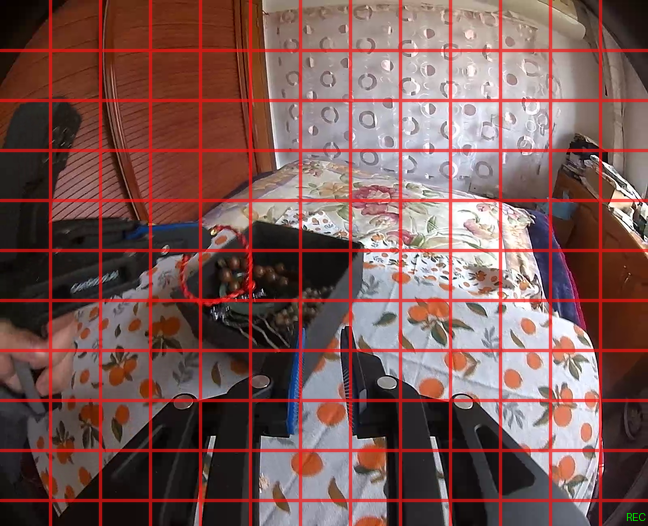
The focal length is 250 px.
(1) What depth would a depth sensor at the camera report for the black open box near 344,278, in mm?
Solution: 191 mm
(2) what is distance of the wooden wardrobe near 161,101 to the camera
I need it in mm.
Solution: 621 mm
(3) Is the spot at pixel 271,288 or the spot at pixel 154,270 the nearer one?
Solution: the spot at pixel 271,288
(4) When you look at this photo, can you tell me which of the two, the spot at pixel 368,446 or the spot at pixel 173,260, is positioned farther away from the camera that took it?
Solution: the spot at pixel 173,260
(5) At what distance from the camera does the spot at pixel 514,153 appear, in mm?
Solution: 1275 mm
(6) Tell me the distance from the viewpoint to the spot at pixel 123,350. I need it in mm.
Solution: 203 mm
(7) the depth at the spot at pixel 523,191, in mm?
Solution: 1399 mm
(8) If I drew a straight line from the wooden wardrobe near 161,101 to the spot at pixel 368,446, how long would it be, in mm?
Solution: 1108 mm
